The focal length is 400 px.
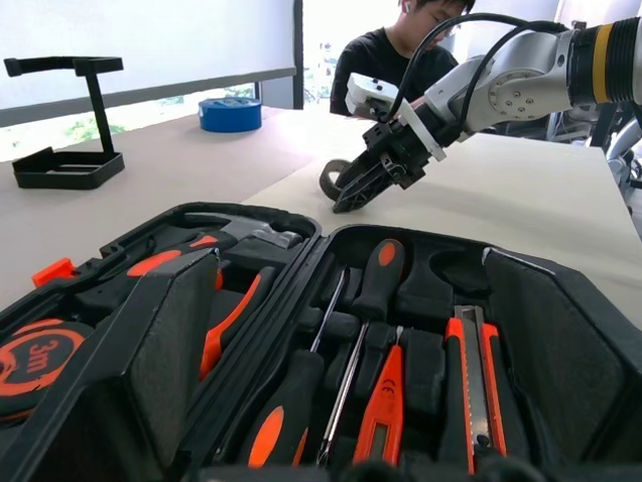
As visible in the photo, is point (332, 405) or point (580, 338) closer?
point (580, 338)

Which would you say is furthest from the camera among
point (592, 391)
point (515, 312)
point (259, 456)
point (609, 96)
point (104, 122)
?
point (104, 122)

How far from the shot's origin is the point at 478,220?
0.403 m

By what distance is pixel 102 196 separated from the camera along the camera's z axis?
444 millimetres

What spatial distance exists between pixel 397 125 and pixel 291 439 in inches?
11.08

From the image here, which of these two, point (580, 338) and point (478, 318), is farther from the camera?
point (478, 318)

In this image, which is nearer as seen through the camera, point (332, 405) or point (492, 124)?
point (332, 405)

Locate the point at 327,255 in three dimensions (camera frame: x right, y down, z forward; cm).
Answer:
(0.5, 1.0, 28.6)

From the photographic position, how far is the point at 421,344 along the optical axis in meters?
0.212

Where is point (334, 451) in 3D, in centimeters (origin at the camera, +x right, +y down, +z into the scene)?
(0.6, 8.8, 16.7)

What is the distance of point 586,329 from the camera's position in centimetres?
6.4

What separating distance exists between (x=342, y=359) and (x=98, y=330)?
15.3 centimetres

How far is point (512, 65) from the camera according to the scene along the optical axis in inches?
12.03

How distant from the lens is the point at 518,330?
0.278ft

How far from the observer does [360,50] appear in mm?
1006

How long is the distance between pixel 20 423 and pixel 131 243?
0.147 metres

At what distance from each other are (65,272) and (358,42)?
95.1cm

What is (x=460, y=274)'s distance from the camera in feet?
0.920

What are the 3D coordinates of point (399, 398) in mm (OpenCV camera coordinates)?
(36, 73, 185)

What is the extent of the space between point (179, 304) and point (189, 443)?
10.5 centimetres

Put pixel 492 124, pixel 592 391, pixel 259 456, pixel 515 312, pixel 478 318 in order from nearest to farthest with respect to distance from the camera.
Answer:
pixel 592 391 < pixel 515 312 < pixel 259 456 < pixel 478 318 < pixel 492 124

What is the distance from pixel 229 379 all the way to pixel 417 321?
4.62 inches

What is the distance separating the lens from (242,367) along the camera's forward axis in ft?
0.616
